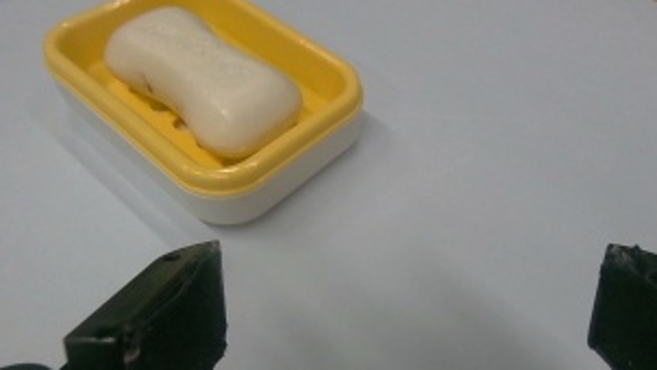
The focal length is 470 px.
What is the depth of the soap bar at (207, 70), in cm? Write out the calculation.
True span ≈ 3.7 cm
Edges: (175, 112), (228, 46)
Span in the image = √((228 - 175)² + (112 - 46)²) = 85 px
Distance = focal length × true span / span in the image = 470 × 3.7 / 85 = 20.5 cm
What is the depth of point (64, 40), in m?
0.211
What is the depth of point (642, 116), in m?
0.266
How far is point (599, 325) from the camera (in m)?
0.090
